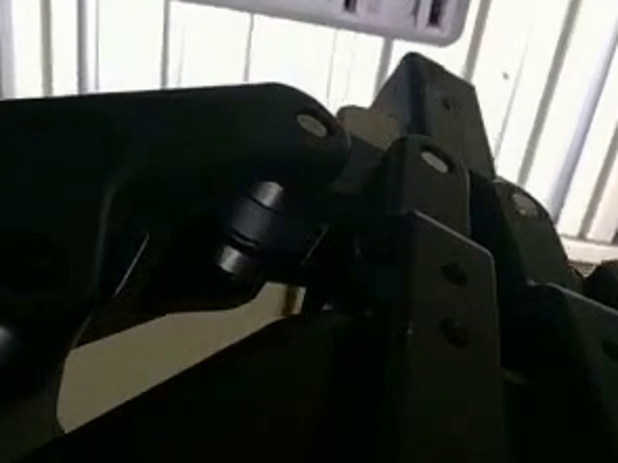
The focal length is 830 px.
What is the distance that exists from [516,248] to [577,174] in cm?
31.3

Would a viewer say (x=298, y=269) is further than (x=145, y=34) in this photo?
No

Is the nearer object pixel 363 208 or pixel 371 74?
pixel 363 208

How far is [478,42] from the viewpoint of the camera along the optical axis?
36.8cm

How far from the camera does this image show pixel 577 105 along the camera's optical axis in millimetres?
380

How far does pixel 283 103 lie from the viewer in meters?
0.11

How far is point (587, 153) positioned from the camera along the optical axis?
0.40 meters

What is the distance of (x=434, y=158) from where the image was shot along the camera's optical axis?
12.0cm

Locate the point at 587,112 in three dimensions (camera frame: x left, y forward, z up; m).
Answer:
(-0.133, 0.382, 0.057)

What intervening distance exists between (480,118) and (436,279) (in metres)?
0.06

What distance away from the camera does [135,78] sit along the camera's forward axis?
39.9cm

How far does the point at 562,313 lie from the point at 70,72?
35.0 cm

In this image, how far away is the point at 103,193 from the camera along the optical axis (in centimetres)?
8.5

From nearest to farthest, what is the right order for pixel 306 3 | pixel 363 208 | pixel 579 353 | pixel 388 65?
pixel 579 353 → pixel 363 208 → pixel 306 3 → pixel 388 65

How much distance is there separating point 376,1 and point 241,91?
257mm

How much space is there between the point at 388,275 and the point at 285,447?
2.3cm

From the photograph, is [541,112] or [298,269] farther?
[541,112]

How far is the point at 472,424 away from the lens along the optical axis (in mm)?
73

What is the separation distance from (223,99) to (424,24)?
9.70 inches

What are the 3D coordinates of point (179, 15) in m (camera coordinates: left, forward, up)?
(0.059, 0.377, 0.098)

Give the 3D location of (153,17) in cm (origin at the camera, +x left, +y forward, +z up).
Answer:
(7.1, 37.9, 9.8)

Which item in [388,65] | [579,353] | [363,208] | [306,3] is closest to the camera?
[579,353]

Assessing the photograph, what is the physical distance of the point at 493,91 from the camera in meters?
0.38
